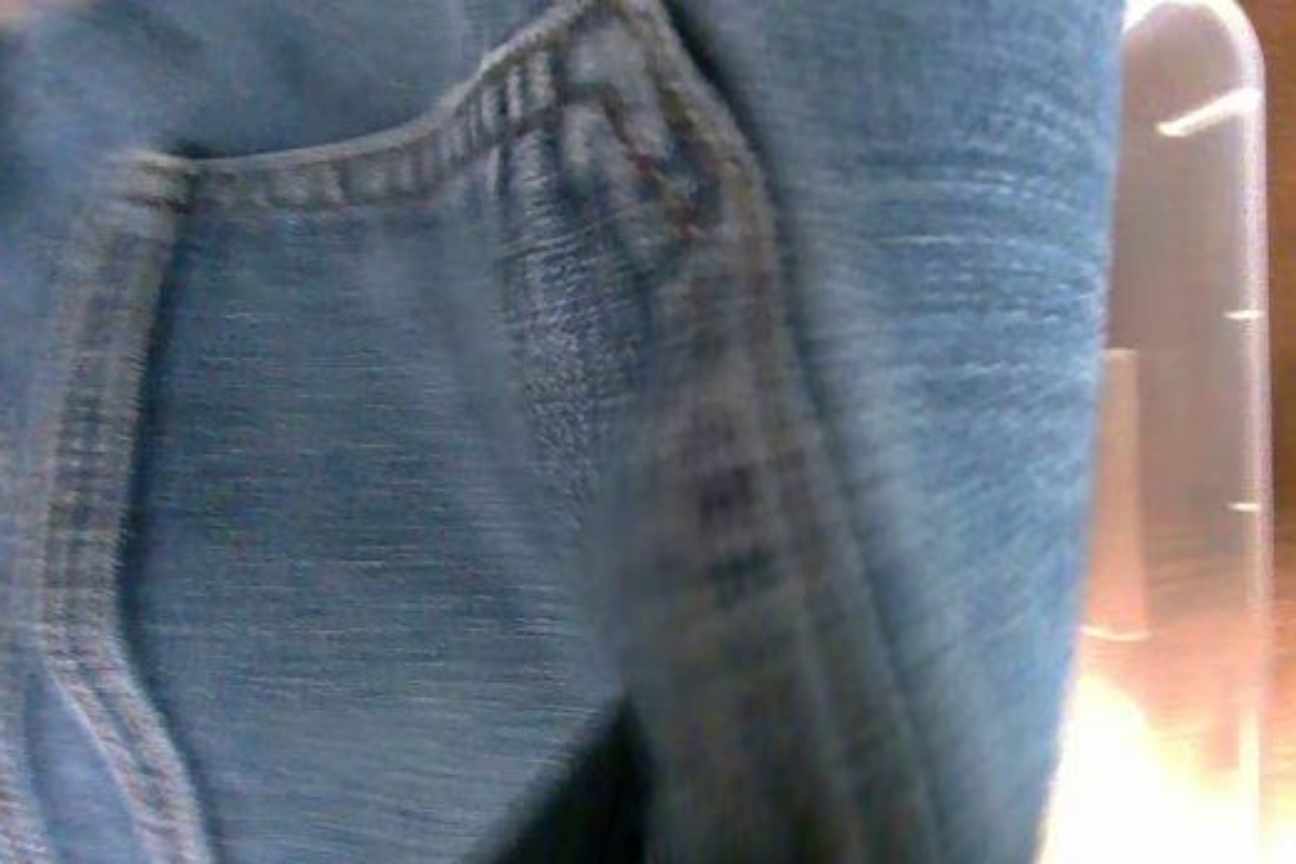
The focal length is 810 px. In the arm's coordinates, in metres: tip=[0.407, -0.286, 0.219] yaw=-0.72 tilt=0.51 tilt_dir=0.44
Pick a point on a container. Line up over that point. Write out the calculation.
Container: at (1190, 299)
Going straight down, the gripper lands at: (635, 537)
Gap right in the image ≈ 0.145 m
Gap up in the image ≈ 0.077 m
Image right, in the arm's axes = (cos(yaw), sin(yaw)) = (cos(-0.72), sin(-0.72)) = (0.752, -0.659)
Image up, in the arm's axes = (-sin(yaw), cos(yaw)) = (0.659, 0.752)
Move = gap right × image right + gap up × image up = 0.145 × (0.752, -0.659) + 0.077 × (0.659, 0.752) = (0.160, -0.038) m
New position = tip + move = (0.407, -0.286) + (0.160, -0.038) = (0.567, -0.324) m
Distance to move = √(0.160² + (-0.038)²) = 0.164 m
Lined up before moving (within 0.02 m)? 0.164 ≥ 0.02, so no
